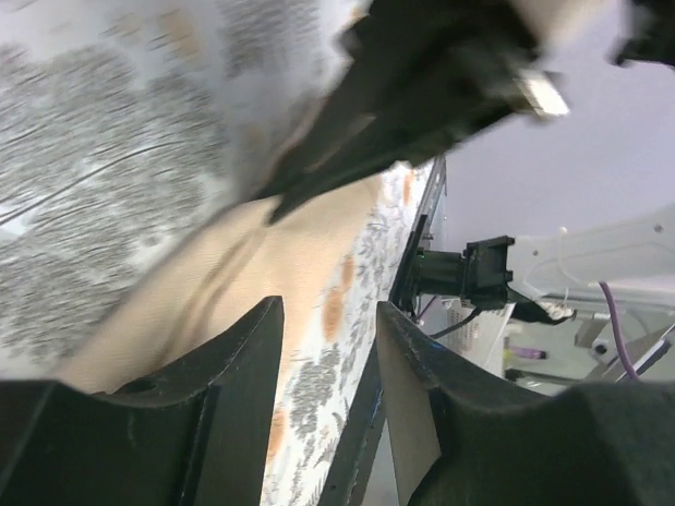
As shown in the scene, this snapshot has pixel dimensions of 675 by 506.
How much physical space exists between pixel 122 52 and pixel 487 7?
0.121 metres

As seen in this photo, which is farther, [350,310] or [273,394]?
[350,310]

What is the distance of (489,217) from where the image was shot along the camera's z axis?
2.773 ft

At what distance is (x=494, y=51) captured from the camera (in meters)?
0.139

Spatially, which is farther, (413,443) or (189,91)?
(189,91)

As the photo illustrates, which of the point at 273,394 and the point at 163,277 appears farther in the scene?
the point at 163,277

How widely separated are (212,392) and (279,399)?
0.657 ft

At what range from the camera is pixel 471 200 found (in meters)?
0.835

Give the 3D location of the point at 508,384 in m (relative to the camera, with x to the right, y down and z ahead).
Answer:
(0.030, 0.023, 0.076)

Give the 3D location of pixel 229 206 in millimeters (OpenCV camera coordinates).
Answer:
(-50, -22, 200)

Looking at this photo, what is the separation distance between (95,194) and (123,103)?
0.109 ft

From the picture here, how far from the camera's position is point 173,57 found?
161 millimetres

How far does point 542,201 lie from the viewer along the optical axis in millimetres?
784

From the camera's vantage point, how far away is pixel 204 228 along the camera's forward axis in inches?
7.25

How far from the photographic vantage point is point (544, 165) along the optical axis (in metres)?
0.744

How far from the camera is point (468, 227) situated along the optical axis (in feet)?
2.871

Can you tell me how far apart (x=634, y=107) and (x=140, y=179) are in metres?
0.738

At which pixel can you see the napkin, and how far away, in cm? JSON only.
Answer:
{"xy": [227, 268], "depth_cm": 18.7}
